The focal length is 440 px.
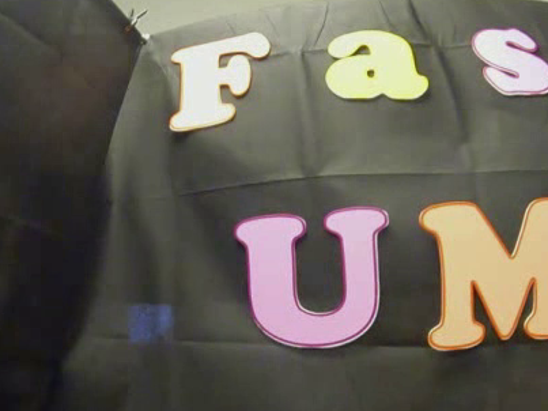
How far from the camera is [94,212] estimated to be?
3.089 ft

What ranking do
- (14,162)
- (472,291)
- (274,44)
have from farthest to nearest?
(274,44) → (472,291) → (14,162)

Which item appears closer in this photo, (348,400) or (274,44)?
(348,400)

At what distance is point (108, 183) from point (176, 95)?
0.331 m

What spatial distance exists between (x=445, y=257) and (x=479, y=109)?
38.5 cm

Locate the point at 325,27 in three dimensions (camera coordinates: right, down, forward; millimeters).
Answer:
(161, -538, 1057)

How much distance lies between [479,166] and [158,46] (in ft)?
3.120

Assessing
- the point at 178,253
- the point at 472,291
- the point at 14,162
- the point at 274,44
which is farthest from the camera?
the point at 274,44

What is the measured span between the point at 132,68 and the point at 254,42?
1.152ft

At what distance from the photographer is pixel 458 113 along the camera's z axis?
869mm

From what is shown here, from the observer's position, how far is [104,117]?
3.226 ft

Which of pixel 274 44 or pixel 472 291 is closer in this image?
pixel 472 291

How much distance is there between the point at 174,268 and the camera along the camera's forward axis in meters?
0.929

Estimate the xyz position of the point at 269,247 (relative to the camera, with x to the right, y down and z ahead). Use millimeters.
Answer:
(-8, 95, 880)

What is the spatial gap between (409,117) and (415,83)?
0.356ft

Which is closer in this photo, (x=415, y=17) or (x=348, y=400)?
(x=348, y=400)

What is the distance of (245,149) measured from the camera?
3.271 ft

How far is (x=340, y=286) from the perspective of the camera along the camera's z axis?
812 millimetres

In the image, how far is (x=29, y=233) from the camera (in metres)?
0.674

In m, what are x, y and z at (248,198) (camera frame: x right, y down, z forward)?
(-0.055, -0.019, 0.948)

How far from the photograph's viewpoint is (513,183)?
0.782 metres

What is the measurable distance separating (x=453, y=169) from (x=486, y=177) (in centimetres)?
7.1

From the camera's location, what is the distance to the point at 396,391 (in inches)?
27.99
